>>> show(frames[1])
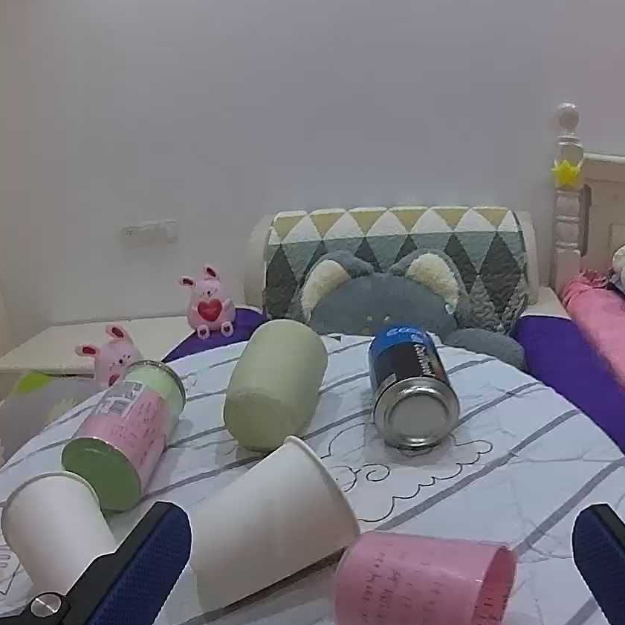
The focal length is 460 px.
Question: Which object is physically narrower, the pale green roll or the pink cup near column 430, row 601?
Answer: pink cup

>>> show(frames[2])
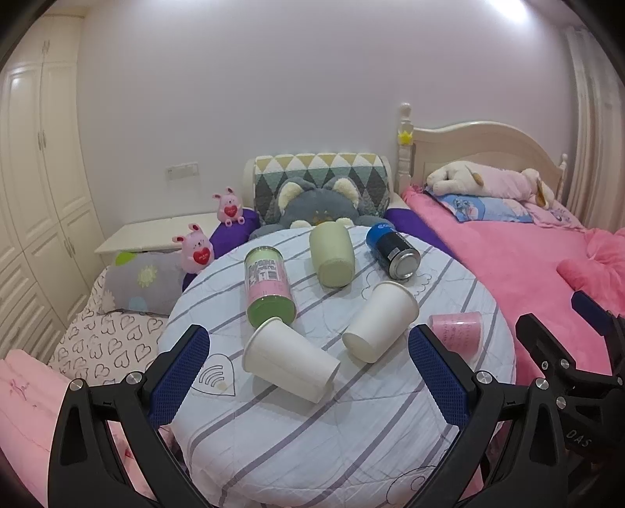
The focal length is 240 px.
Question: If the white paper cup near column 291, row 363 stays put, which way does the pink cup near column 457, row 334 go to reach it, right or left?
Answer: left

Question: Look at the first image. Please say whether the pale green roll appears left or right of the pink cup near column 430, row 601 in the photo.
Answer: left

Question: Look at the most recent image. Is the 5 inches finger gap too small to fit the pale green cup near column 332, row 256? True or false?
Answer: false

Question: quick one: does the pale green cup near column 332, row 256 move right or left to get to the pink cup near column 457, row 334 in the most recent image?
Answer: right

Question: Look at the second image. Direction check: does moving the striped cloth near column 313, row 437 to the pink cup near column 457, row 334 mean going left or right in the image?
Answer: right

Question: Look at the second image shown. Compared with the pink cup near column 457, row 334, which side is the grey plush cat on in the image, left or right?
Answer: left

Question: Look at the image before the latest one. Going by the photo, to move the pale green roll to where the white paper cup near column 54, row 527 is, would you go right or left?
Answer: left

